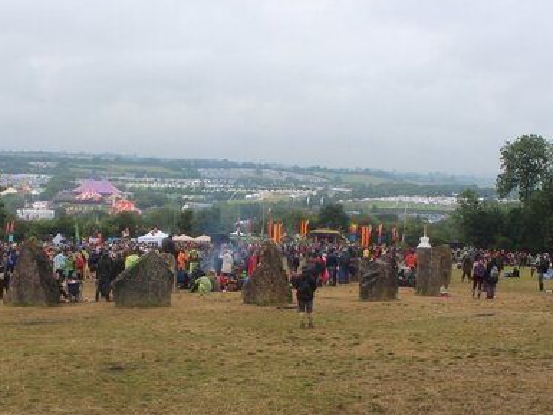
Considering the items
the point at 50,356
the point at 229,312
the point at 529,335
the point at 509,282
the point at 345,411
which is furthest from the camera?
the point at 509,282

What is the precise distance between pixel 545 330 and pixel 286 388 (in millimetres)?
9687

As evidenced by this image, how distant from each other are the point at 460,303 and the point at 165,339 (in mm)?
13169

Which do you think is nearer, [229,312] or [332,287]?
[229,312]

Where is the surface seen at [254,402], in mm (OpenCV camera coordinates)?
(-340, 3129, 15117)

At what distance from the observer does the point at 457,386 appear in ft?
53.8

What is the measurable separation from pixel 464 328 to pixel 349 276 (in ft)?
64.7

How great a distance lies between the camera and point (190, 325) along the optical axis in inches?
966

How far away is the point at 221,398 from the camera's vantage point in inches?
607

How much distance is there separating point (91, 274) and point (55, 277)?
53.8 ft

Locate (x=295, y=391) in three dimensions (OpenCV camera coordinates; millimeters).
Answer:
(316, 3095, 15953)

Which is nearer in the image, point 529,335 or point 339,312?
point 529,335

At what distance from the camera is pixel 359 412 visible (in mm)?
14491

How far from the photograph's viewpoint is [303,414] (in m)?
14.4

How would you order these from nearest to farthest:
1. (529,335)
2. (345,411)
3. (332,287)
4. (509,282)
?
(345,411)
(529,335)
(332,287)
(509,282)

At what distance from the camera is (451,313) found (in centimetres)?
2803

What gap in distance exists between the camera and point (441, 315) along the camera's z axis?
27.6m

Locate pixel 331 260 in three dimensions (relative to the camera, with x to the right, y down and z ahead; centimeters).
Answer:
(242, 239, 4289)

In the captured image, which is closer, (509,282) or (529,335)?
(529,335)

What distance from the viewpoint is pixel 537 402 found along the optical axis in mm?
15162

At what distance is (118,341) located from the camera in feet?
70.0

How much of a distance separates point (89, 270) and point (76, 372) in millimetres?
29872

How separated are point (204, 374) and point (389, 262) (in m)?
17.8
